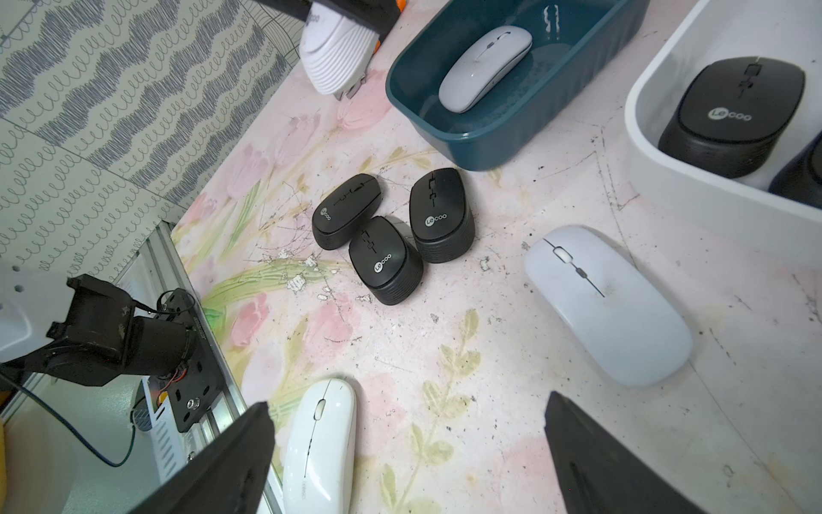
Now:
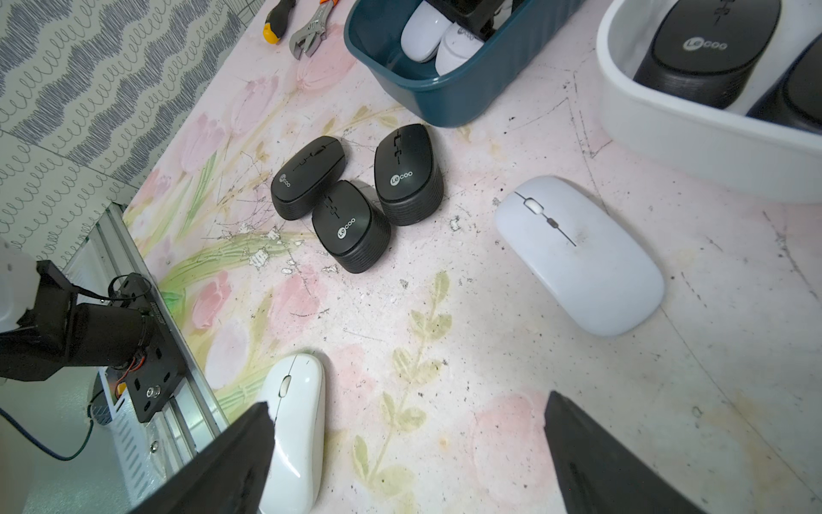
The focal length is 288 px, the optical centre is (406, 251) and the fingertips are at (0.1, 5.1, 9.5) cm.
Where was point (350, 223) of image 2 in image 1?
[387, 259]
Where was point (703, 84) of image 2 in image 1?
[728, 151]
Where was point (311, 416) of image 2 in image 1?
[343, 441]
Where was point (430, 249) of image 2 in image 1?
[460, 287]
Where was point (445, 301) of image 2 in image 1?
[474, 338]
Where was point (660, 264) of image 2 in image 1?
[688, 319]
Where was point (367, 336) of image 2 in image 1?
[398, 366]
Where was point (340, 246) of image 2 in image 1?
[376, 279]
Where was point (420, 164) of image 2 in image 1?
[454, 208]
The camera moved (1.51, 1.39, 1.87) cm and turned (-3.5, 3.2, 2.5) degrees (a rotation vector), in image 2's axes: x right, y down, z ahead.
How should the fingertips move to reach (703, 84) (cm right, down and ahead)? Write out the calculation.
Same point in image 1: (728, 151)
Lens distortion: small, but non-square pixels can throw off triangulation
Depth by eye ≈ 17.4 cm
Right of the camera ≈ 18.1 cm
Down from the camera ≈ -9.4 cm
From the fingertips = (right, down, depth) - fingertips = (18.1, -9.4, 17.4) - (0.1, 5.1, 9.5) = (18.0, -14.5, 7.9) cm
Would closing now pinch that exact spot? no
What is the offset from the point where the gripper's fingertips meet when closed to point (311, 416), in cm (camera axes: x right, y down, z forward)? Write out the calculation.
Same point in image 1: (343, 441)
Lens distortion: small
With the camera's turn undone = (343, 441) rotated by (3.5, -3.2, -2.5) degrees = (336, 422)
Shift in x = 336 - 311 = 25 px
Pixels from centre = 336 - 406 = -70 px
Depth = (focal length * move right - pixels from centre * move ahead) / shift = (288 * 1.51 - (-70) * 1.87) / 25 = (434.88 - (-130.9)) / 25 = 565.78 / 25 = 22.6 cm
Right of the camera ≈ -7.5 cm
Down from the camera ≈ 12.1 cm
From the fingertips = (right, down, depth) - fingertips = (-7.5, 12.1, 22.6) - (0.1, 5.1, 9.5) = (-7.6, 7.0, 13.1) cm
Would closing now pinch that exact spot? no
